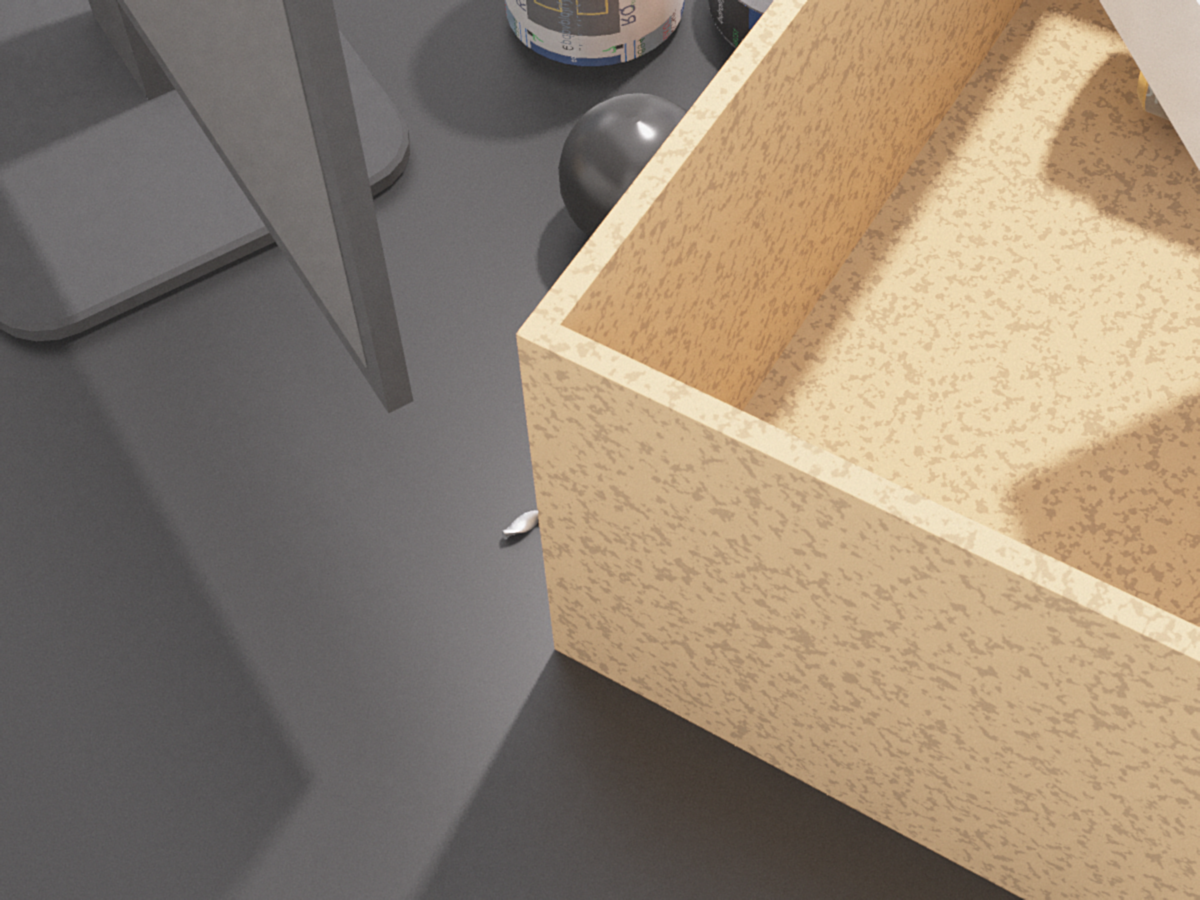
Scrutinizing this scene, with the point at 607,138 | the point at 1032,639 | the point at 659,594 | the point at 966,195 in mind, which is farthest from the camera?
the point at 966,195

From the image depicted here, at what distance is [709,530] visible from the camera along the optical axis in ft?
1.750

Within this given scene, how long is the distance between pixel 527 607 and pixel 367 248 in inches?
7.21

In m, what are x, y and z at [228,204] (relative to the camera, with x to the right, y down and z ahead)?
(-0.137, -0.090, 0.747)

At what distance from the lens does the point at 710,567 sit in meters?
0.549

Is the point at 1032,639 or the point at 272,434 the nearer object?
the point at 1032,639

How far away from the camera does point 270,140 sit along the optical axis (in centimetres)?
53.8

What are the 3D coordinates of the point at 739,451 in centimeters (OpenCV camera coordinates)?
(3.4, 0.0, 49.4)

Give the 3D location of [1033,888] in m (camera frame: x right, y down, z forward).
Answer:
(0.126, 0.128, 0.592)

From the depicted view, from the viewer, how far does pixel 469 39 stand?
2.633 feet

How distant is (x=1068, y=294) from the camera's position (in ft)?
2.357

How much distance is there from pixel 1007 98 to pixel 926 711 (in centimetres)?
31.2

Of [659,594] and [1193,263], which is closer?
[659,594]

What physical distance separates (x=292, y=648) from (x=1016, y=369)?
264mm

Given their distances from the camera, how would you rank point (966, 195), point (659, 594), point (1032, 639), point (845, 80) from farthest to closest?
point (966, 195), point (845, 80), point (659, 594), point (1032, 639)

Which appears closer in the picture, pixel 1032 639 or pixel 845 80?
pixel 1032 639

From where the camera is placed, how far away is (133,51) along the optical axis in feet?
2.479

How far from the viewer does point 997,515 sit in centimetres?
67.0

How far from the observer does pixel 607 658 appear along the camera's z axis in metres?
0.635

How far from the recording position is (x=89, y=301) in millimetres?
725

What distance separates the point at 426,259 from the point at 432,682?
173 mm

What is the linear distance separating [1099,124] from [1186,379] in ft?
0.388

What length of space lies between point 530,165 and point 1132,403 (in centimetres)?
23.9
